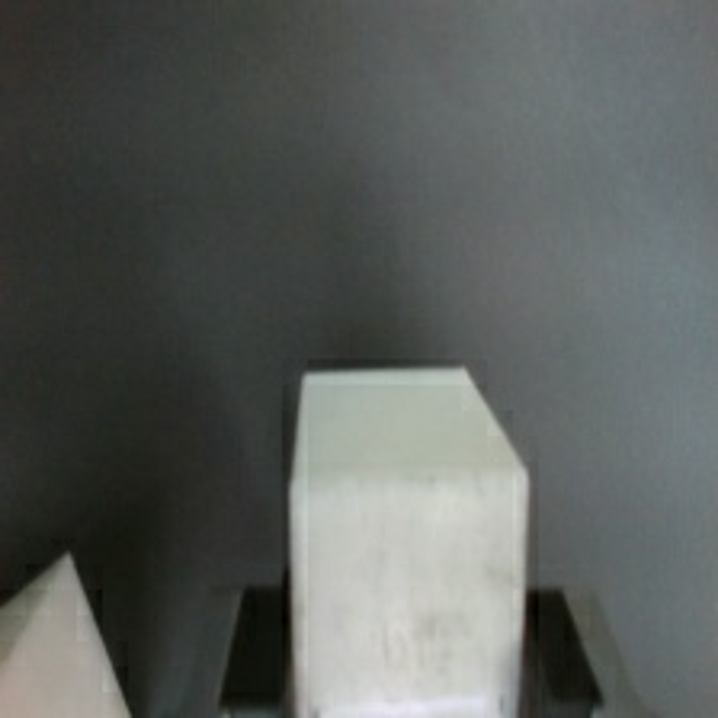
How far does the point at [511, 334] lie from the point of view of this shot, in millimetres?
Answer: 111
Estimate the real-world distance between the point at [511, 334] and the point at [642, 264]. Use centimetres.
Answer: 3.0
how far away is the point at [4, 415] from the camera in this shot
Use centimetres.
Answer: 10.3
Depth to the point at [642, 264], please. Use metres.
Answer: 0.112
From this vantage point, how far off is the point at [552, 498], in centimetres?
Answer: 11.7
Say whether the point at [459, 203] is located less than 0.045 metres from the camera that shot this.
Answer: No.
